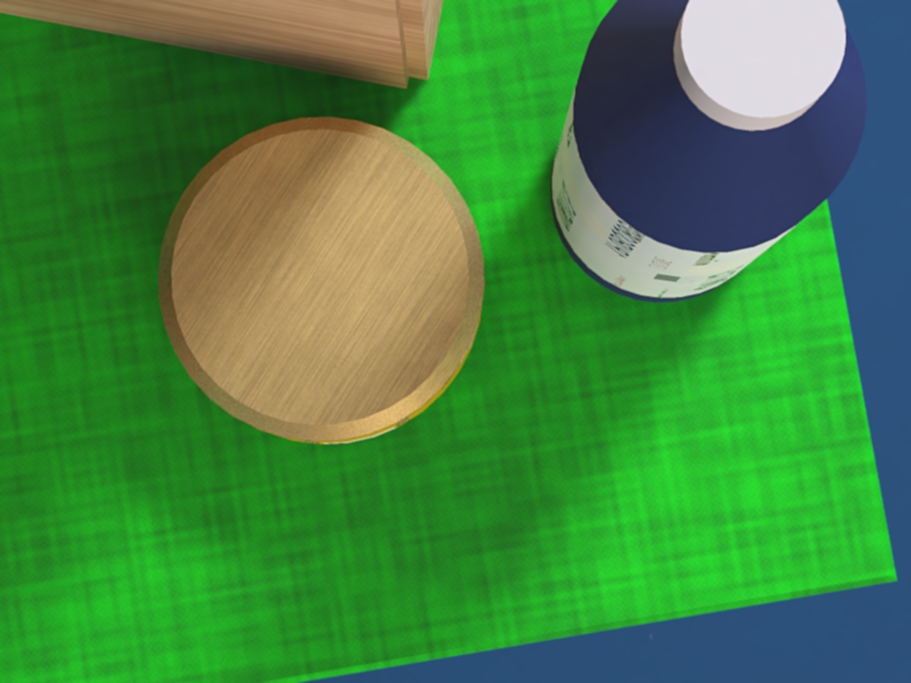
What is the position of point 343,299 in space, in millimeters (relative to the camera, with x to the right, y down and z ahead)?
(-29, -11, 522)

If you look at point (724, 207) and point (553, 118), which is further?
point (553, 118)

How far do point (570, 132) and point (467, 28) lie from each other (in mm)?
117

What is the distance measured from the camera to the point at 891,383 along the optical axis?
50.58 inches

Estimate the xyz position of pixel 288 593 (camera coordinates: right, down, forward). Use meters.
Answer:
(-0.045, 0.069, 0.551)

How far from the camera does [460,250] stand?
20.58 inches

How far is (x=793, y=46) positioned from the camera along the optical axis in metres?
0.369

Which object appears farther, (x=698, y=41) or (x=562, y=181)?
(x=562, y=181)

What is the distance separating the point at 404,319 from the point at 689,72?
168 mm

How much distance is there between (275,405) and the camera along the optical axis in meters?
0.520

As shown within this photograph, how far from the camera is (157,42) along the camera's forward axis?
56.3 centimetres

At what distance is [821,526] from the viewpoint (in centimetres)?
55.2

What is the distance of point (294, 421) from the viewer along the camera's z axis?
1.704 feet

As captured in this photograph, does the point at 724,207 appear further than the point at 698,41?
Yes

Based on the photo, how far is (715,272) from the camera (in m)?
0.488

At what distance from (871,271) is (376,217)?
81.8cm

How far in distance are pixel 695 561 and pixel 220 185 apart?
164mm
